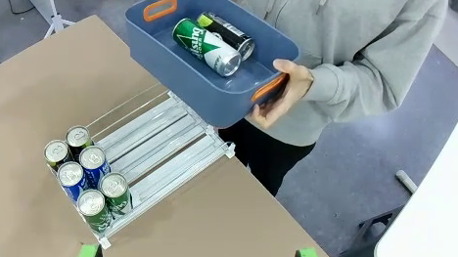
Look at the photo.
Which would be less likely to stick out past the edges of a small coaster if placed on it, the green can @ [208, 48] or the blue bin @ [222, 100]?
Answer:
The green can.
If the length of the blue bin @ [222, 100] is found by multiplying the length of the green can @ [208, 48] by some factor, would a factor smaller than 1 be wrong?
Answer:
Yes.
